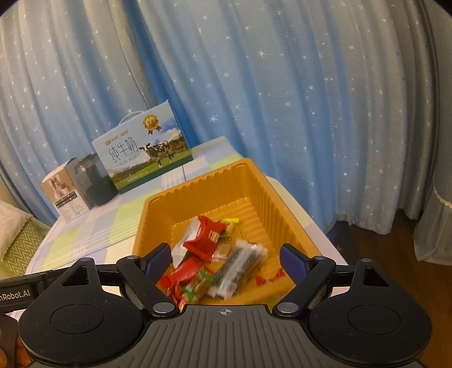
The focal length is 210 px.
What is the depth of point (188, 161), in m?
0.657
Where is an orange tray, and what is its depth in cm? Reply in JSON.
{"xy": [236, 189], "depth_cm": 39.6}
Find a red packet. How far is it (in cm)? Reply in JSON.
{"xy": [203, 245], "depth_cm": 29.3}
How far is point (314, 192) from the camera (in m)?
0.921
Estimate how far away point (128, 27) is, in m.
0.538
